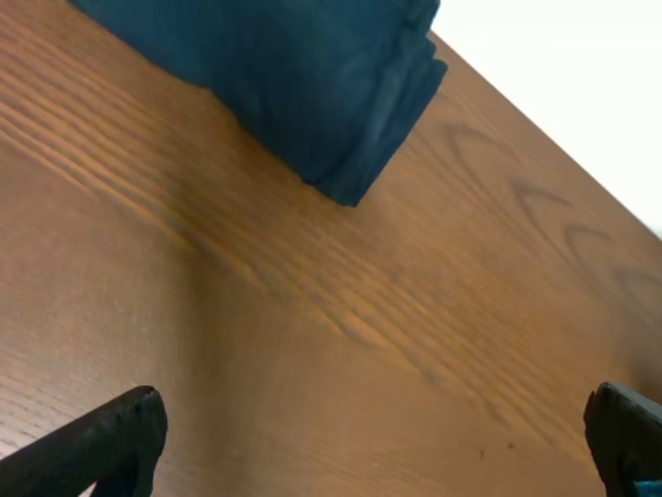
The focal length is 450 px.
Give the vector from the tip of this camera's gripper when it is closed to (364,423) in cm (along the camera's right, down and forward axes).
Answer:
(2.1, 11.5, 28.5)

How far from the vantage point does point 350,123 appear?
1.277 feet

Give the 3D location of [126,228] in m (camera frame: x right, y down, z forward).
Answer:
(-0.146, -0.014, 0.337)

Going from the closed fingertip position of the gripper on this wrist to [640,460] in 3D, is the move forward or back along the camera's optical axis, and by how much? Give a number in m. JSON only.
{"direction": "back", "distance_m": 0.022}

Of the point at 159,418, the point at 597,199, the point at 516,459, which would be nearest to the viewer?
the point at 159,418

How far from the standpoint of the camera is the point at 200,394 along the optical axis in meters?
0.334

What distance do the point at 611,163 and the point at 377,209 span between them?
0.327m

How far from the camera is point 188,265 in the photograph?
349mm

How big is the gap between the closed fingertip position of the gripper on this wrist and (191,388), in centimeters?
27.0

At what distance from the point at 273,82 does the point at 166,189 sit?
125mm

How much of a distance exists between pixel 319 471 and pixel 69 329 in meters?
0.209

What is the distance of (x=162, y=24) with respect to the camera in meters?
0.352

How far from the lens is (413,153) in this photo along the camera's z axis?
459mm

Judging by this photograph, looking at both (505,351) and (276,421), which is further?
(505,351)

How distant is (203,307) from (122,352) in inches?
2.39

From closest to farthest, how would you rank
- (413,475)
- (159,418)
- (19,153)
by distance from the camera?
(159,418), (19,153), (413,475)

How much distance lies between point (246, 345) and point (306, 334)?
5.0cm

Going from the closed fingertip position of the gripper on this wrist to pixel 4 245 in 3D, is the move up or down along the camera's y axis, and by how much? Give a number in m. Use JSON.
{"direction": "up", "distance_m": 0.036}

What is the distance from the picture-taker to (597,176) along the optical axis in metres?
0.554

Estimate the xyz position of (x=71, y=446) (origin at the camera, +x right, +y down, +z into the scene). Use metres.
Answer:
(-0.039, 0.030, 0.072)

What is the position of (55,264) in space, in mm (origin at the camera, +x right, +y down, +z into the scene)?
(-181, 11, 315)

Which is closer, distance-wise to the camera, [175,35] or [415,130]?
[175,35]

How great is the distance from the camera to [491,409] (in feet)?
1.437

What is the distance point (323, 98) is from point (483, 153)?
0.709 feet

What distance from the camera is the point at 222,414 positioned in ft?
1.106

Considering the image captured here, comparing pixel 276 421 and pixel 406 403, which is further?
pixel 406 403

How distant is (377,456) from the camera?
37.8 centimetres
